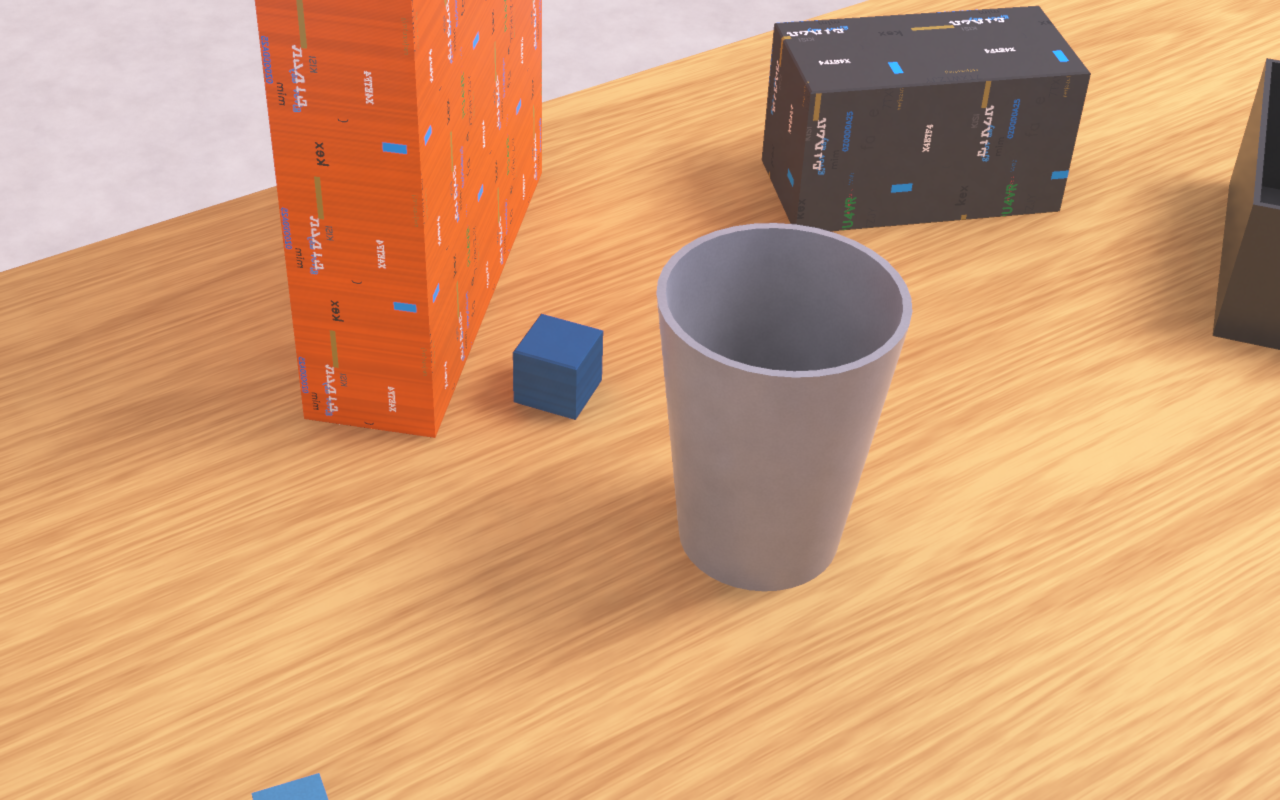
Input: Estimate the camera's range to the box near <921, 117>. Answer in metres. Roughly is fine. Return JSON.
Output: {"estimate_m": 0.77}
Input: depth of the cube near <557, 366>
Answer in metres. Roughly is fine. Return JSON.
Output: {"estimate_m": 0.68}
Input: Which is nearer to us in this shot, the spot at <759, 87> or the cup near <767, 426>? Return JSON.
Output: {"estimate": "cup near <767, 426>"}
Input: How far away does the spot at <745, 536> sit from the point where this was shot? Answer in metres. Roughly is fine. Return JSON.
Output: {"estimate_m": 0.60}
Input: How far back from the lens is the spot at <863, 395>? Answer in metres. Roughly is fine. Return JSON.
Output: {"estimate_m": 0.56}
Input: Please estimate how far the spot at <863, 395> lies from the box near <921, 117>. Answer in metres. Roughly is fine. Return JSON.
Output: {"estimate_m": 0.24}
